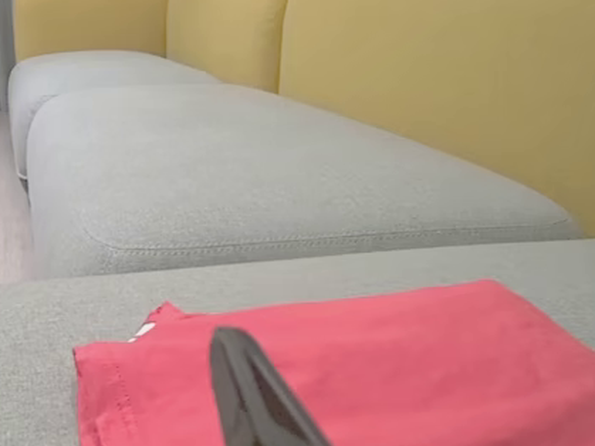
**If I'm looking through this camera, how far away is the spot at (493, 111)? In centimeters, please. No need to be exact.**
104

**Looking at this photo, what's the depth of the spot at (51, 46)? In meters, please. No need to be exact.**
2.66

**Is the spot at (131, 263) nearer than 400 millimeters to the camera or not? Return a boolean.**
false

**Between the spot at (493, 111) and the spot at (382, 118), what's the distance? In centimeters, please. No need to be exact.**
29

